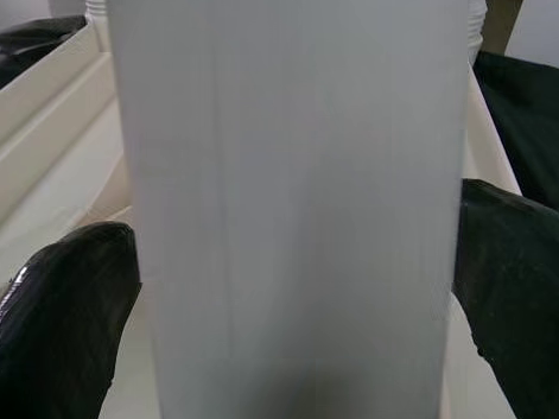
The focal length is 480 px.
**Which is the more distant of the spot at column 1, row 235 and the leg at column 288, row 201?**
The spot at column 1, row 235.

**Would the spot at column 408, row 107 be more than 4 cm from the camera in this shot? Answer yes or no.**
Yes.

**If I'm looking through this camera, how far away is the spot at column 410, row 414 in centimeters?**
7 cm.

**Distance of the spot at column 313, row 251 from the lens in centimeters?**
6 cm.

